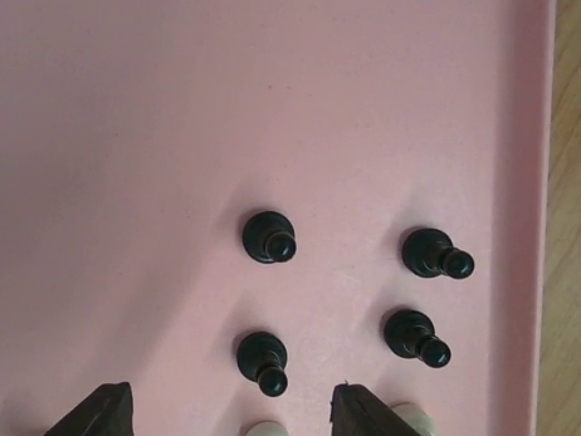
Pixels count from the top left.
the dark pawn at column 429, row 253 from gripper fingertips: 3 inches
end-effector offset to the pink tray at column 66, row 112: 2 inches left, 2 inches up, 3 inches forward
